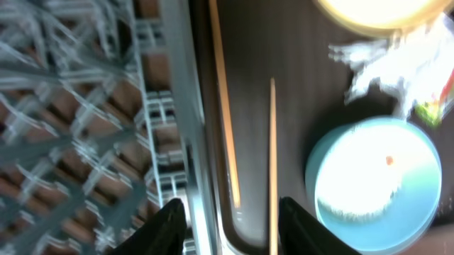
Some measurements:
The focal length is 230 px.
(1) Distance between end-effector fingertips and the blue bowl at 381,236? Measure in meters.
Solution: About 0.213 m.
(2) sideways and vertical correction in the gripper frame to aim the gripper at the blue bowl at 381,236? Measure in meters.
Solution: 0.152 m to the right, then 0.123 m down.
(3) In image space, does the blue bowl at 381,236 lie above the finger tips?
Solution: No.
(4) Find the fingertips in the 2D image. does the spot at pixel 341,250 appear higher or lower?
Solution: Lower.
